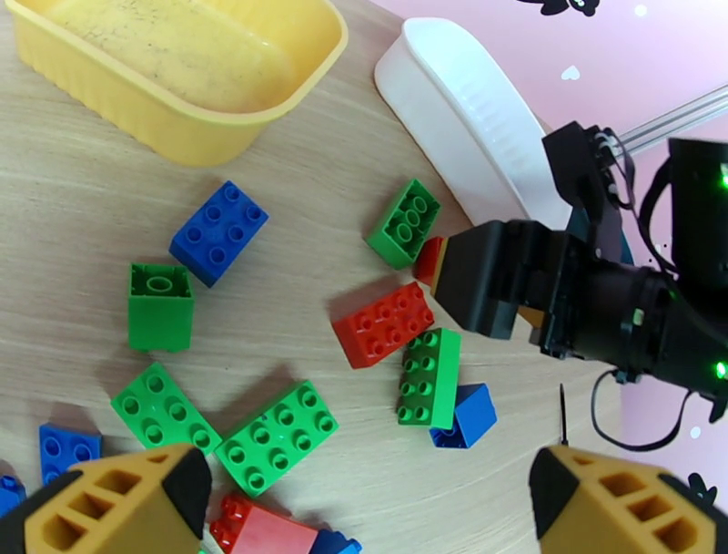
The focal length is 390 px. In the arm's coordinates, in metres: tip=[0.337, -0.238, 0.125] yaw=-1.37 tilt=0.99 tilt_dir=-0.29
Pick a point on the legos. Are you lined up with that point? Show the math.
Legos: pixel (278, 438)
Where the gripper would land if lowered straight down: (252, 444)
Gap right in the image ≈ 0.013 m
Gap up in the image ≈ 0.003 m
Image right, in the arm's axes = (cos(yaw), sin(yaw)) = (cos(-1.37), sin(-1.37)) = (0.199, -0.980)
Image up, in the arm's axes = (-sin(yaw), cos(yaw)) = (0.980, 0.199)
Move = gap right * image right + gap up * image up = 0.013 * (0.199, -0.980) + 0.003 * (0.980, 0.199) = (0.006, -0.012) m
Target = tip + move = (0.337, -0.238) + (0.006, -0.012) = (0.343, -0.250) m
Length of the move = sqrt(0.006^2 + (-0.012)^2) = 0.013 m
Lined up (within 0.02 m)? 0.013 < 0.02, so yes
